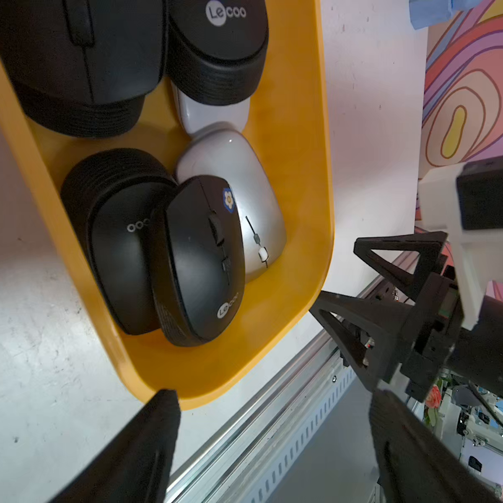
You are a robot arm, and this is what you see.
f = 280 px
Distance of the storage box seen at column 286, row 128 from the lens?
20.2 cm
Tool tip moves 3.9 cm along its heading. Still short of the black mouse seen at column 197, row 239 afterwards? Answer yes or no.
Yes
what's the side-to-side gap from the fingers to the black mouse seen at column 197, row 239
Left 3.5 cm
sideways move needed to align with the storage box?
Right 1.1 cm
vertical distance from gripper axis to the black mouse seen at column 197, row 239 (gripper frame)?
Up 3.1 cm
